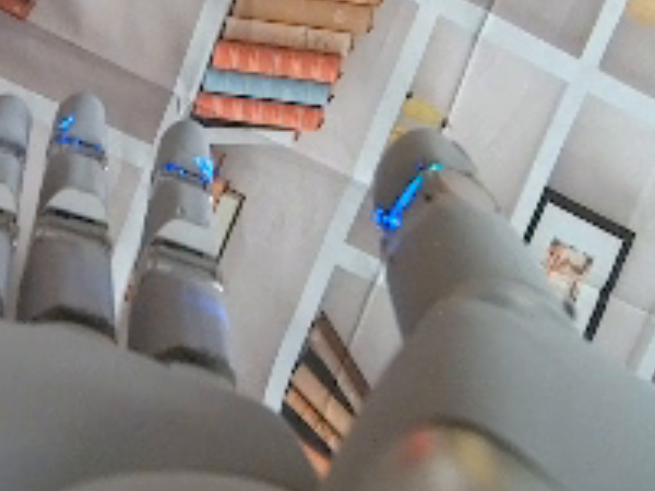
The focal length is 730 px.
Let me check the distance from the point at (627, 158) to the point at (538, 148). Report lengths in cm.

7.7 centimetres

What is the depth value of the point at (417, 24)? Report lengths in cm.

58.5 centimetres

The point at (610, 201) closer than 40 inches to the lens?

yes

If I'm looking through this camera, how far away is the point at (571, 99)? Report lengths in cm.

64.7 centimetres

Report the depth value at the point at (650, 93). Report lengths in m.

0.670 metres

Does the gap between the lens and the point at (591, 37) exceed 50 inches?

no

